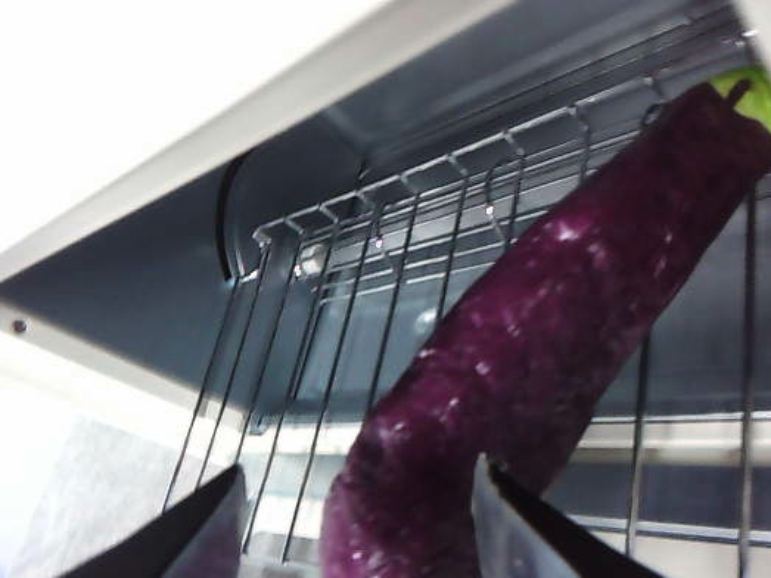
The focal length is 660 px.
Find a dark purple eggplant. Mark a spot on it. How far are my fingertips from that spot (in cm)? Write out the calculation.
Where the fingertips would meet: at (364, 479), depth ≈ 13.4 cm
Dark purple eggplant: at (516, 384), depth ≈ 13.6 cm
Forward = object depth − fingertip depth = 13.6 − 13.4 = 0.2 cm
Right of the fingertips ≈ 3.1 cm
Down from the fingertips ≈ -1.9 cm
Distance = √(forward² + right² + down²) = √(0.2² + 3.1² + (-1.9)²) = 3.6 cm
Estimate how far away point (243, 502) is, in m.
0.126
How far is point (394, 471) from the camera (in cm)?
13.2
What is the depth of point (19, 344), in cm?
26.6
